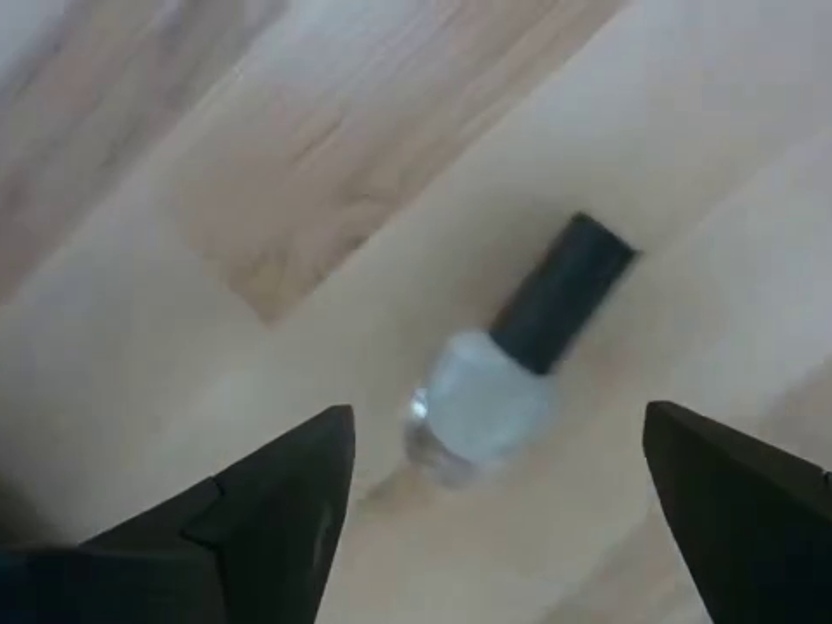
A gripper closing on the dark cap needs an opening of about 1.6 cm.
From the viewpoint of this photo, the pale nail polish bottle is 12.5 cm away.
The dark cap sits 11.9 cm from the camera.
